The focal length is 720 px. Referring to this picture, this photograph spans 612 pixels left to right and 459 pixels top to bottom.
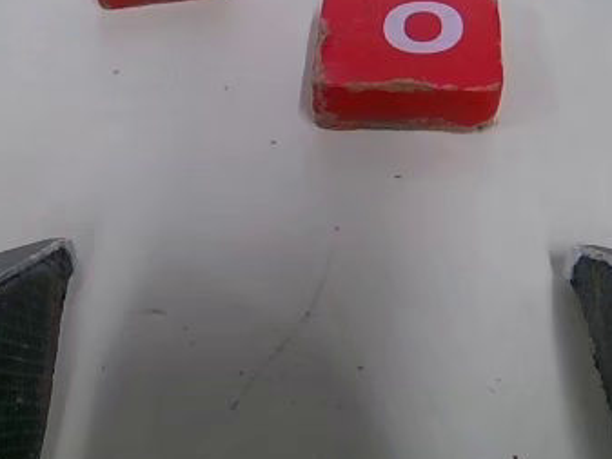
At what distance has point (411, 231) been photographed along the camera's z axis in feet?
0.383

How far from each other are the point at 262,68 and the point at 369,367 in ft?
0.209

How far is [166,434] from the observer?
0.318ft

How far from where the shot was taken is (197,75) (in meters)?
0.138

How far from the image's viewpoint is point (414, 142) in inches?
4.97

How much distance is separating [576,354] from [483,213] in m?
0.026

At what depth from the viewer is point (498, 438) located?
9.8 centimetres

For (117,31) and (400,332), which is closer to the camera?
(400,332)

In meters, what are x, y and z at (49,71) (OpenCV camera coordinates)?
(-0.052, -0.032, 0.140)

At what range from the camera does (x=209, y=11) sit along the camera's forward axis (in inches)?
5.83

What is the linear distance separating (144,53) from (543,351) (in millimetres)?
92

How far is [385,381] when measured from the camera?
0.336 feet

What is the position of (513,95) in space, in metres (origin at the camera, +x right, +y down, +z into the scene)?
(0.036, -0.024, 0.132)

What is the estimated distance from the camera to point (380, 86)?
4.67 inches

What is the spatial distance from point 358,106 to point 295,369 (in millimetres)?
46

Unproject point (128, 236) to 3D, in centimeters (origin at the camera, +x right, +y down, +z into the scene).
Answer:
(-2.9, 0.1, 11.6)

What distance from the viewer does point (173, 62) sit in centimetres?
14.0

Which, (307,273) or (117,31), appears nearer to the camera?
(307,273)

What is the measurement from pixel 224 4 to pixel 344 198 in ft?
0.185

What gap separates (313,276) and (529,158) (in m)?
0.042
